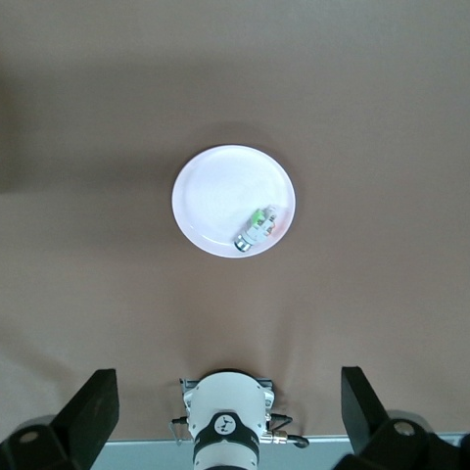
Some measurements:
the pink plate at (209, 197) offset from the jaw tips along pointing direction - 42 cm
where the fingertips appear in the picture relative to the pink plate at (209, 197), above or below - Below
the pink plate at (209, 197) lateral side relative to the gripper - Left
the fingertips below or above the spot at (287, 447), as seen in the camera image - Above
